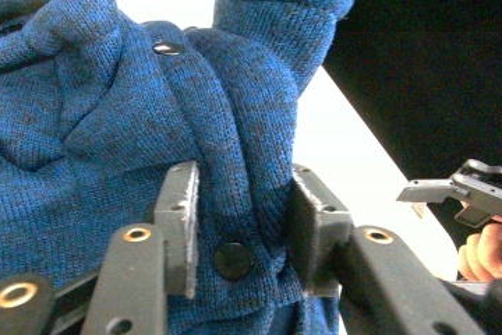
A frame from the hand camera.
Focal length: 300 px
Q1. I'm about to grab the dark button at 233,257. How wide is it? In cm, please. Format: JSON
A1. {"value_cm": 1.2}

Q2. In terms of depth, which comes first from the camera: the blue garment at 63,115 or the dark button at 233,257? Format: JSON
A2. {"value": "dark button"}

